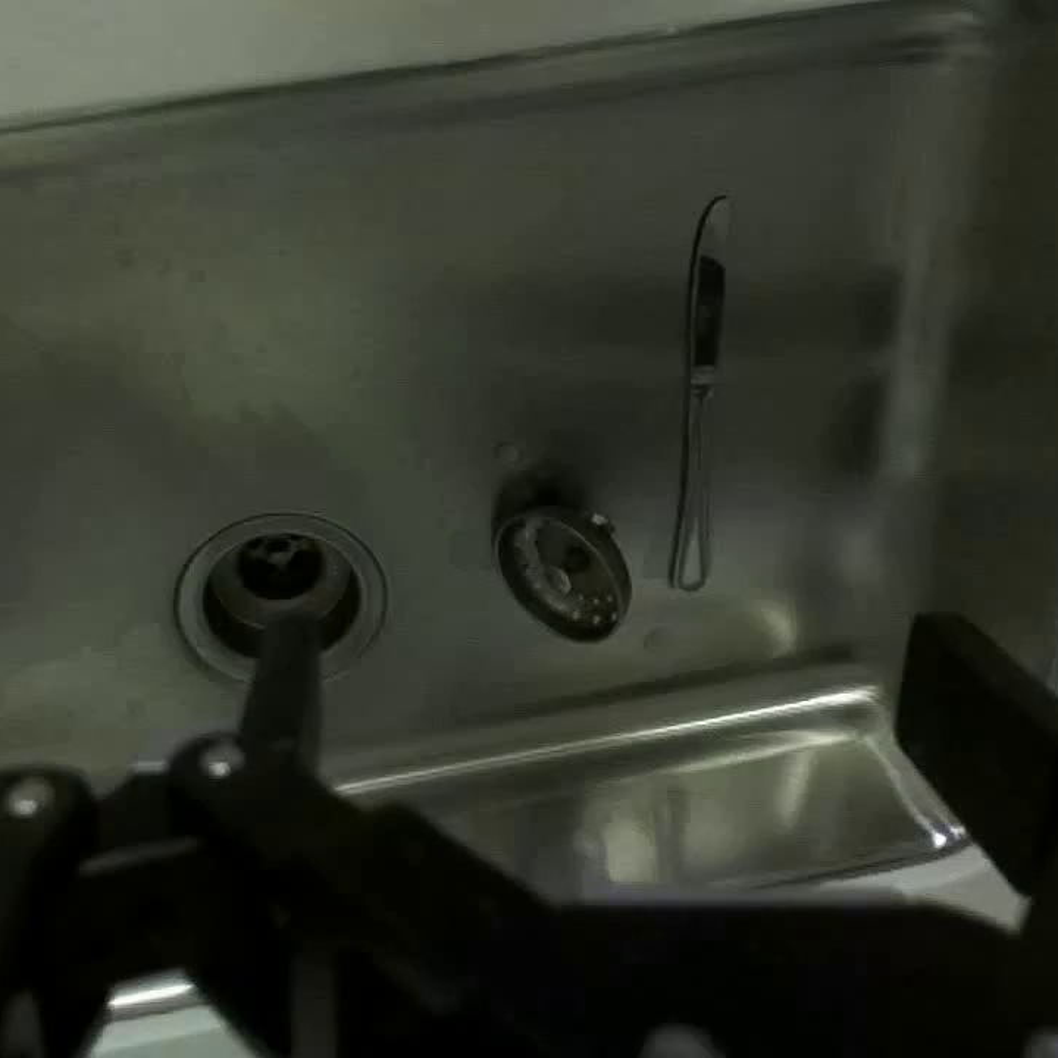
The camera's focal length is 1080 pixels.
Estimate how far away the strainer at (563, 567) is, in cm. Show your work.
Physical span ≈ 7.8 cm
Edge pixels: (536, 506), (597, 642)
Span in the image = sqrt((597 - 536)^2 + (642 - 506)^2) = 149 px
Depth = focal length * physical span / span in the image = 1080 * 7.8 / 149 = 56.5 cm
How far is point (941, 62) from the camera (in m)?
0.475
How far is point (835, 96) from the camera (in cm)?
48.9
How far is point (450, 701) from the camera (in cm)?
65.1
